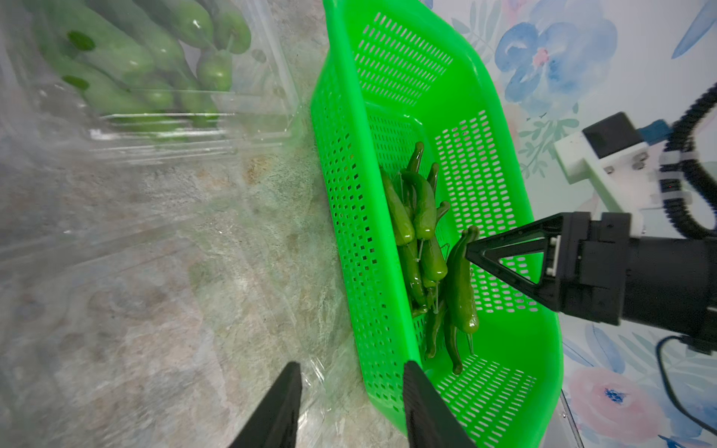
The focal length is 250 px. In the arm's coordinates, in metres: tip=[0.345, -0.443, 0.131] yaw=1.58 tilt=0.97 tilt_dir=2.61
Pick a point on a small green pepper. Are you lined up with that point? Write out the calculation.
Small green pepper: at (449, 329)
Spot straight below the gripper: (257, 344)
Offset right in the picture ≈ 0.202 m
Offset up in the picture ≈ 0.004 m
Picture right, in the arm's axes = (cos(yaw), sin(yaw)) = (cos(1.58), sin(1.58)) = (-0.009, 1.000)
Picture up, in the arm's axes = (-sin(yaw), cos(yaw)) = (-1.000, -0.009)
Move = offset right * picture right + offset up * picture up = 0.202 * (-0.009, 1.000) + 0.004 * (-1.000, -0.009) = (-0.006, 0.202) m
Target = tip + move = (0.345, -0.443) + (-0.006, 0.202) = (0.339, -0.241) m
Distance to move = sqrt((-0.006)^2 + 0.202^2) = 0.202 m
Lined up (within 0.02 m)? 0.202 >= 0.02, so no
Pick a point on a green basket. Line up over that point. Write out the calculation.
Green basket: at (404, 87)
Spot straight below the gripper: (257, 344)
Offset right in the picture ≈ 0.135 m
Offset up in the picture ≈ 0.270 m
Picture right, in the arm's axes = (cos(yaw), sin(yaw)) = (cos(1.58), sin(1.58)) = (-0.009, 1.000)
Picture up, in the arm's axes = (-sin(yaw), cos(yaw)) = (-1.000, -0.009)
Move = offset right * picture right + offset up * picture up = 0.135 * (-0.009, 1.000) + 0.270 * (-1.000, -0.009) = (-0.271, 0.133) m
Target = tip + move = (0.345, -0.443) + (-0.271, 0.133) = (0.074, -0.310) m
Distance to move = sqrt((-0.271)^2 + 0.133^2) = 0.302 m
Lined up already (within 0.02 m)? 0.302 >= 0.02, so no
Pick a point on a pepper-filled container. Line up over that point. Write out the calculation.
Pepper-filled container: at (148, 81)
Spot straight below the gripper: (257, 344)
Offset right in the picture ≈ -0.090 m
Offset up in the picture ≈ 0.138 m
Picture right, in the arm's axes = (cos(yaw), sin(yaw)) = (cos(1.58), sin(1.58)) = (-0.009, 1.000)
Picture up, in the arm's axes = (-sin(yaw), cos(yaw)) = (-1.000, -0.009)
Move = offset right * picture right + offset up * picture up = -0.090 * (-0.009, 1.000) + 0.138 * (-1.000, -0.009) = (-0.137, -0.091) m
Target = tip + move = (0.345, -0.443) + (-0.137, -0.091) = (0.208, -0.534) m
Distance to move = sqrt((-0.137)^2 + (-0.091)^2) = 0.164 m
Lined up already (within 0.02 m)? 0.164 >= 0.02, so no
